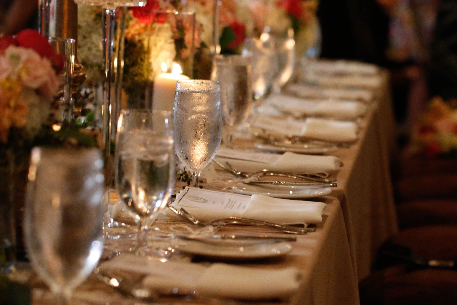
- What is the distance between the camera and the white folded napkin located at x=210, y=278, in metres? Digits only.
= 1.315
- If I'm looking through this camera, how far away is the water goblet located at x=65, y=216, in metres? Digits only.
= 1.140
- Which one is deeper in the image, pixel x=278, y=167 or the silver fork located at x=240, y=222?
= pixel x=278, y=167
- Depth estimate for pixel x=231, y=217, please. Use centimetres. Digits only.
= 157.9
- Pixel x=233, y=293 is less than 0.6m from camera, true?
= No
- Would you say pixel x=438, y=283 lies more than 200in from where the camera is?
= No
